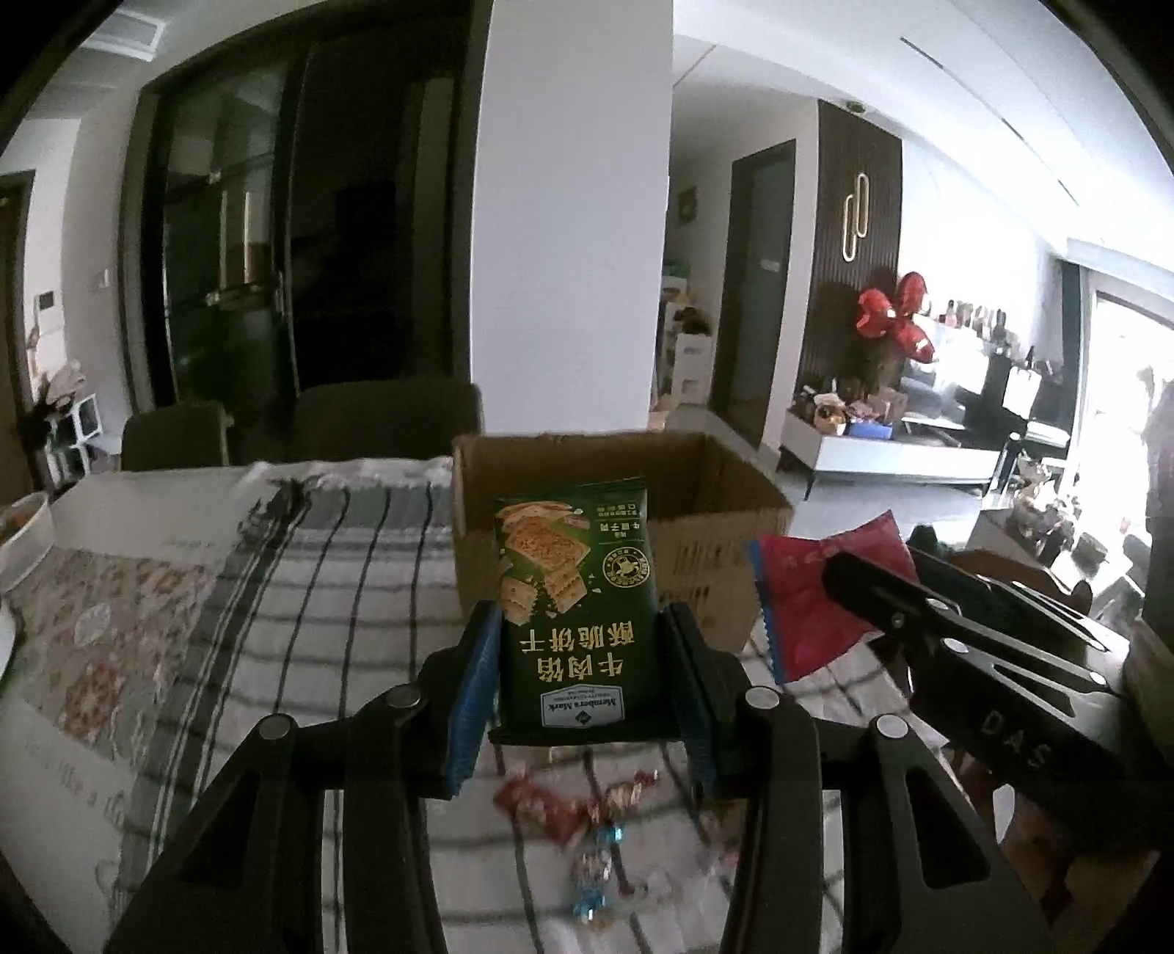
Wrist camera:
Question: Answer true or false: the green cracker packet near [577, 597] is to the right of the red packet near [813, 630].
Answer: false

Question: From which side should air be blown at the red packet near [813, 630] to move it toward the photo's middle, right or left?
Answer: right

